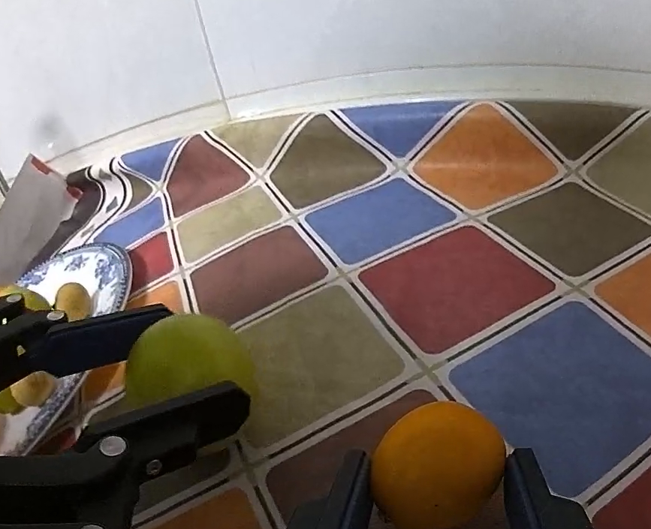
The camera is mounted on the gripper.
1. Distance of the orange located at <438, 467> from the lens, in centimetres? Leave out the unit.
9.6
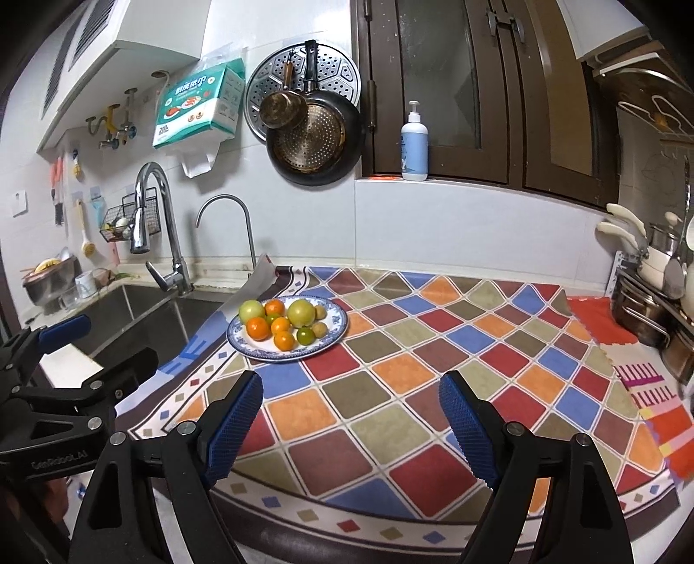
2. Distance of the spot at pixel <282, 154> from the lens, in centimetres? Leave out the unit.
51.7
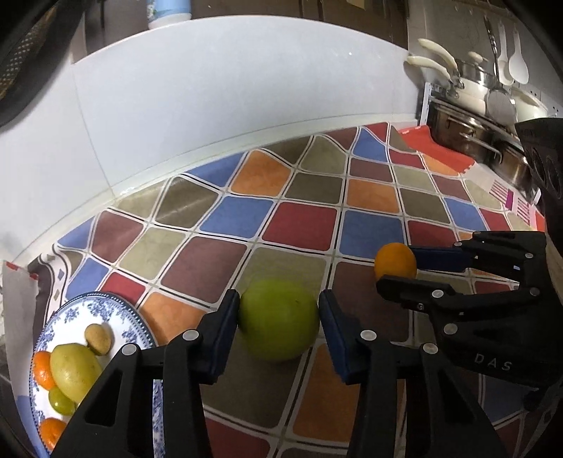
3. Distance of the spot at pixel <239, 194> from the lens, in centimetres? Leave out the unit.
28.0
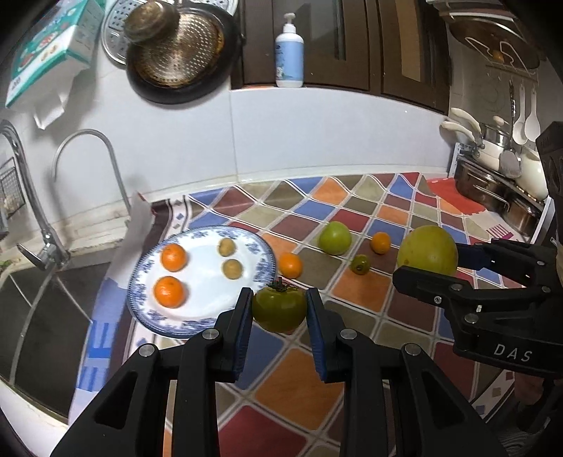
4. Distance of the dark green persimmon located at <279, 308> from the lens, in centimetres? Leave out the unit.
10.4
